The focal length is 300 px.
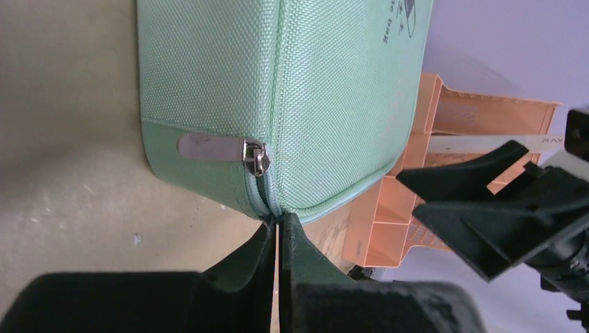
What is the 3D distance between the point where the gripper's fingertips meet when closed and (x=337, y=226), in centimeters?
34.4

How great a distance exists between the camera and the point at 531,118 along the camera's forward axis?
1.966 ft

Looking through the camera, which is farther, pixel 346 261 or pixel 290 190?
pixel 346 261

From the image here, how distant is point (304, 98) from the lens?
13.7 centimetres

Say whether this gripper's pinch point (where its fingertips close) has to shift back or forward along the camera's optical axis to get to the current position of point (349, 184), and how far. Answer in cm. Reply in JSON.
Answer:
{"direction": "forward", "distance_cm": 6.1}

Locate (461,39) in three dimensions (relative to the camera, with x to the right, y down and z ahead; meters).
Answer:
(0.390, -0.312, 0.708)

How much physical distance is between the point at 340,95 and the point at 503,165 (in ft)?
0.713

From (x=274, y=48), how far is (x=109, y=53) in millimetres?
90

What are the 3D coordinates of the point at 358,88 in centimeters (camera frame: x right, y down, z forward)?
(3.6, -4.9, 17.9)

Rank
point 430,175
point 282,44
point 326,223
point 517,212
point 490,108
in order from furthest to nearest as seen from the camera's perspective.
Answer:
1. point 490,108
2. point 326,223
3. point 430,175
4. point 517,212
5. point 282,44

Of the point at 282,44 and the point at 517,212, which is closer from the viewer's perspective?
the point at 282,44

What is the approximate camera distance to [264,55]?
11.6 cm

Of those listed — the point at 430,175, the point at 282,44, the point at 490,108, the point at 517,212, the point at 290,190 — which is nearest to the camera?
the point at 282,44

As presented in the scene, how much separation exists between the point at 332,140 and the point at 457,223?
0.138 meters

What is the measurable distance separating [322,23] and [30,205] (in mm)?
156

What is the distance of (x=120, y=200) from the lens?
168 mm

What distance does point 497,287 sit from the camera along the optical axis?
736 millimetres

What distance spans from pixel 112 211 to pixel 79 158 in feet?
0.116

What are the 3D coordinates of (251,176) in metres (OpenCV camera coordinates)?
(-0.021, 0.003, 0.131)

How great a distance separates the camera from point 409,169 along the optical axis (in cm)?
30.1

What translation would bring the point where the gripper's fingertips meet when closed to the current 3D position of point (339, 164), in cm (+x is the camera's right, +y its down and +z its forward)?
(3.3, -2.8, 3.7)

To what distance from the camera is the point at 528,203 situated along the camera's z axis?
21.8 centimetres

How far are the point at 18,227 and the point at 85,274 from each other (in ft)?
0.462

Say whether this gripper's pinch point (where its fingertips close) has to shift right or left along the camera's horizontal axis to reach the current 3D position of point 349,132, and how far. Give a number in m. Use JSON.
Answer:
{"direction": "right", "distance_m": 0.039}

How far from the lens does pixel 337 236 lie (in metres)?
0.485

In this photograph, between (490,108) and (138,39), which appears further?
(490,108)

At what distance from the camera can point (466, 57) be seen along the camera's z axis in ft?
2.320
